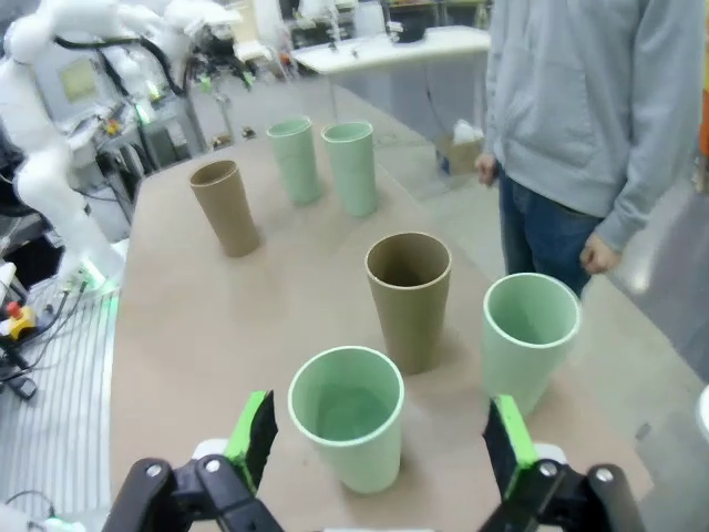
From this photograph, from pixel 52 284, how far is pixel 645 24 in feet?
5.12

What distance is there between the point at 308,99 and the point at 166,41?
366.6 centimetres

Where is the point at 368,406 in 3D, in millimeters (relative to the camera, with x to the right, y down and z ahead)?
(13, 123, 372)

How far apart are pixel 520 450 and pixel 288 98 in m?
4.82

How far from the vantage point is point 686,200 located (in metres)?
2.08

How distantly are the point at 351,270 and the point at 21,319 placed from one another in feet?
3.09

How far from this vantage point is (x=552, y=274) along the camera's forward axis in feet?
2.76

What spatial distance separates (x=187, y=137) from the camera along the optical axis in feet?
7.51

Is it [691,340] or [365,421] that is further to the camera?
[691,340]

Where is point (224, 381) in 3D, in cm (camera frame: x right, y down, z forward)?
(-17.8, 14.1, 51.1)

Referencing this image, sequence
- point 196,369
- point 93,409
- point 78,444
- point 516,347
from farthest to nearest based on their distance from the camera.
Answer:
point 93,409 > point 78,444 > point 196,369 > point 516,347

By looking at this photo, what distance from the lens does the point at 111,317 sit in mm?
852

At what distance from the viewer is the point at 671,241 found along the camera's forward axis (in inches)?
72.46

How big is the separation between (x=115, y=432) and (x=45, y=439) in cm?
37.0

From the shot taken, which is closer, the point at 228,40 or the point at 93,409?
the point at 93,409

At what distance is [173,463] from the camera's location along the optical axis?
424 mm

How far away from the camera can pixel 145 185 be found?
3.423 feet

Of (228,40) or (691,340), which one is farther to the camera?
(691,340)

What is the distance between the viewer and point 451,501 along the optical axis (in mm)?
357

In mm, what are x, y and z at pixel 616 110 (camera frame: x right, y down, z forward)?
(448, -289, 532)

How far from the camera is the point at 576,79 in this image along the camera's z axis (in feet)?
1.80

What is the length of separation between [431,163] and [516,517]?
286.9 centimetres

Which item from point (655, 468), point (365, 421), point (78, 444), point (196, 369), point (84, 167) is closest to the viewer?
point (365, 421)
